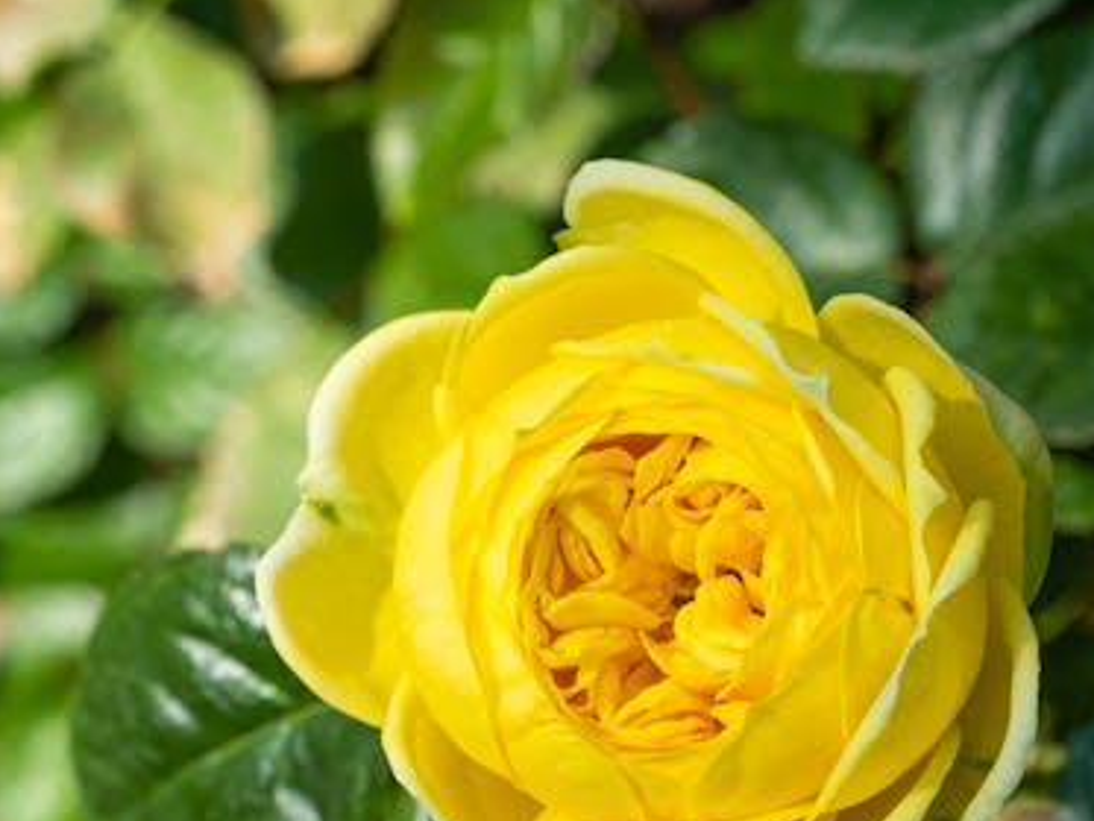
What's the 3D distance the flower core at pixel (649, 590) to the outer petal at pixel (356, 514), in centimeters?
3.0 cm

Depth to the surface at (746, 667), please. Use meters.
0.293 m

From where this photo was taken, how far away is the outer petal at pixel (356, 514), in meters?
0.312 m

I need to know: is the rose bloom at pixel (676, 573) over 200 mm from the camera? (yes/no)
Yes

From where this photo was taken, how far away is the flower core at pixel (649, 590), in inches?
12.2 in

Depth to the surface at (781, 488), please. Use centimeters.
29.2 cm

